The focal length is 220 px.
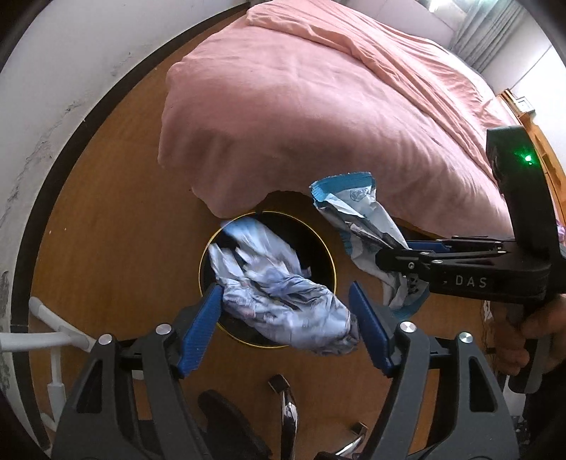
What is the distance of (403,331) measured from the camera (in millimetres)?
64

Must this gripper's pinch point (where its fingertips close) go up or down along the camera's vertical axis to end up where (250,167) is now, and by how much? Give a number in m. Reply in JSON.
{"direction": "up", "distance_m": 0.125}

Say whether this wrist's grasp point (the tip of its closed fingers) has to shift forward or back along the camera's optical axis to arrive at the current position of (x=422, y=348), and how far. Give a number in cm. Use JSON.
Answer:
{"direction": "back", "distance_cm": 7.6}

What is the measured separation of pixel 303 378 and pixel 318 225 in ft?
1.563

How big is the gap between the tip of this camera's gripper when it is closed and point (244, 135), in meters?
0.211

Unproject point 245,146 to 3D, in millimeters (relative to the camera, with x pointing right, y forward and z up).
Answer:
(-51, 272, 111)

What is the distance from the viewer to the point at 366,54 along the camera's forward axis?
467 millimetres

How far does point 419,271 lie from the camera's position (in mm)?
131

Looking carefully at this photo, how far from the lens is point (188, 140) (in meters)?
0.280

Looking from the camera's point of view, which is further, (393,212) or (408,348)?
(393,212)

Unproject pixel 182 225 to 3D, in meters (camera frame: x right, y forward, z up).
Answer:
(-0.294, 0.583, 0.013)

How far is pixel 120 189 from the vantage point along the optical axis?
0.557m

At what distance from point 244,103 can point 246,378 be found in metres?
0.613

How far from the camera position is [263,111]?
24.9 cm

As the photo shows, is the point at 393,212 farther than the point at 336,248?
No

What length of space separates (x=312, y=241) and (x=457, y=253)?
0.315 m

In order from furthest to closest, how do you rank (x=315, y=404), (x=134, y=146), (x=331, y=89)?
(x=134, y=146) > (x=315, y=404) > (x=331, y=89)

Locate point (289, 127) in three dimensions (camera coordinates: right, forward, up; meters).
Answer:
(0.007, 0.257, 0.131)

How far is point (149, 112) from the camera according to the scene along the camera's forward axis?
26.90 inches

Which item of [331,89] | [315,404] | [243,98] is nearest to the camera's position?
[243,98]

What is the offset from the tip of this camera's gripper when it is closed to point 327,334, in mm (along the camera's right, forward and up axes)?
(21, -36, -15)

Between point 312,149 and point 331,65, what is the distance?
281mm

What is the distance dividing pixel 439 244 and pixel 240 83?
1.000ft

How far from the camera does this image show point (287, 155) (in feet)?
0.948

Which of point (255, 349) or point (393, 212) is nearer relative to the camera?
point (393, 212)

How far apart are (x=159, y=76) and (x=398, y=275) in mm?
1262

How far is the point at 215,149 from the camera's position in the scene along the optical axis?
0.944ft
